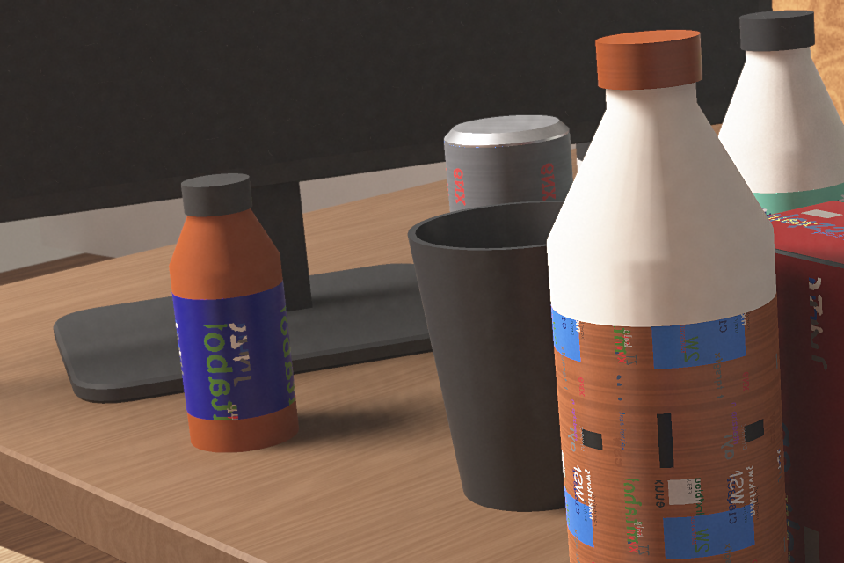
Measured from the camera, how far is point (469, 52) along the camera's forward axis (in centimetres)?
96.8

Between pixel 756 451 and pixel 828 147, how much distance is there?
0.24 m

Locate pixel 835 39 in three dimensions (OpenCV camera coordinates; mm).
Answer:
(335, -196, 1447)

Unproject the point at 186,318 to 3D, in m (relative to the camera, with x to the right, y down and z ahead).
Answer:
(-0.102, 0.016, 0.778)

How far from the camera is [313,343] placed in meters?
0.91

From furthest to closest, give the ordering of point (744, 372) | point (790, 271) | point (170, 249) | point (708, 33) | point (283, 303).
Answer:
1. point (170, 249)
2. point (708, 33)
3. point (283, 303)
4. point (790, 271)
5. point (744, 372)

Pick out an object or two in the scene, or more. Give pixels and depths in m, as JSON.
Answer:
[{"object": "bottle", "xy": [231, 321], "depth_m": 0.771}, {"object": "cup", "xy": [495, 348], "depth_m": 0.663}]

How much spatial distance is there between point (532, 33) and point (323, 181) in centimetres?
375.7

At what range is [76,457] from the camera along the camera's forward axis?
79.8 cm

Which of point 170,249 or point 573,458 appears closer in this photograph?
point 573,458

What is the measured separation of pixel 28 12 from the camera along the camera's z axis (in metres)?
0.90

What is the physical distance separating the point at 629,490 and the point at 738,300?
0.06 m

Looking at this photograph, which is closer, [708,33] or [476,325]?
[476,325]

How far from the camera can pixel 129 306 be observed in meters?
1.02

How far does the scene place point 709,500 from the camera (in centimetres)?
51.4

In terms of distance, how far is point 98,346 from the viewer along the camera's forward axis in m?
0.94

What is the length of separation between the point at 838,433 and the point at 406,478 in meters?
0.24

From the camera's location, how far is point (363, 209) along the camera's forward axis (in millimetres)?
1291
